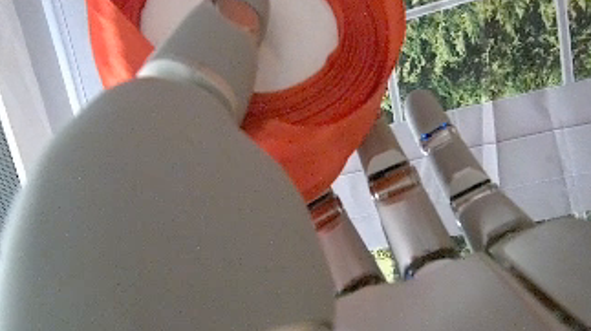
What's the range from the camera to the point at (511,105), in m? Roughly 0.49 metres
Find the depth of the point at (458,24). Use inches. Roughly 19 inches
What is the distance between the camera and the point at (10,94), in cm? Roughly 66 centimetres
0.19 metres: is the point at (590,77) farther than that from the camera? Yes
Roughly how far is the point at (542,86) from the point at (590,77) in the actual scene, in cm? Roughly 5 centimetres
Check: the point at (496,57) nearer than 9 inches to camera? No
